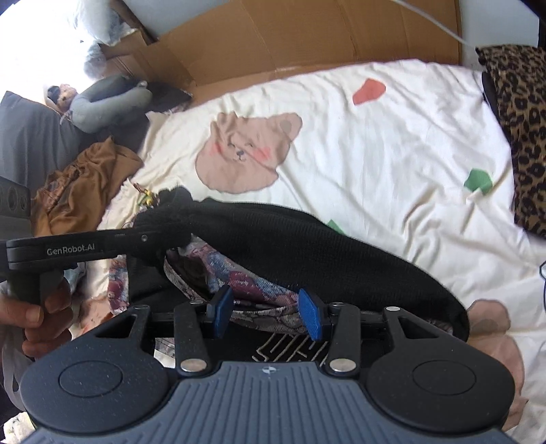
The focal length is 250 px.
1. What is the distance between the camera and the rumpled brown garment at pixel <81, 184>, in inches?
roughly 20 inches
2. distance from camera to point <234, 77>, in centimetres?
roughly 60 centimetres
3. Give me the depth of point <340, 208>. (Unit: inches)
roughly 12 inches
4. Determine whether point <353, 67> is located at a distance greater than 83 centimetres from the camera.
no
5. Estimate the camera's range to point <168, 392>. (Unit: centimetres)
roughly 5 centimetres
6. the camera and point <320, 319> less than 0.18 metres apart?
yes
